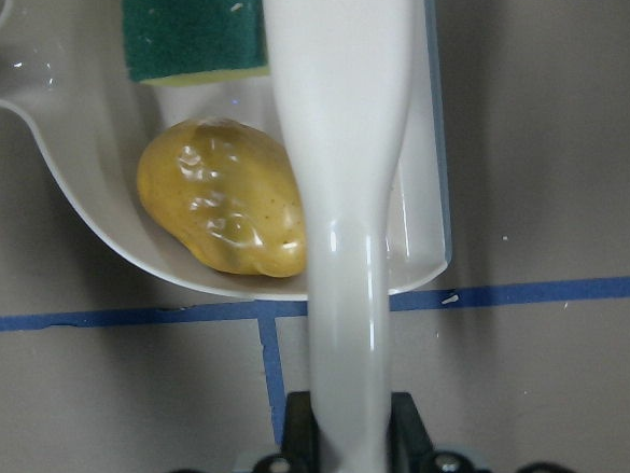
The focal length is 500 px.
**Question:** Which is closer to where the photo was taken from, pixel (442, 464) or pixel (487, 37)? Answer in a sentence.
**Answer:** Pixel (442, 464) sits closer.

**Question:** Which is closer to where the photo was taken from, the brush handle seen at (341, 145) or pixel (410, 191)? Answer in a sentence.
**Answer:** The brush handle seen at (341, 145) sits closer.

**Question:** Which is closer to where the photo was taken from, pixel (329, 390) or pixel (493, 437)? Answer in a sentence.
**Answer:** Pixel (329, 390) sits closer.

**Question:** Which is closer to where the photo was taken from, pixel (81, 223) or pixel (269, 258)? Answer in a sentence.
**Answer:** Pixel (269, 258) sits closer.

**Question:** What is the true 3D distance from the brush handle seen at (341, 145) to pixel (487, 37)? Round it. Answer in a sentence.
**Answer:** My estimate is 5 inches.

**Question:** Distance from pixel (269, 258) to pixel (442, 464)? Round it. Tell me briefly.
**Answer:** About 5 inches apart.

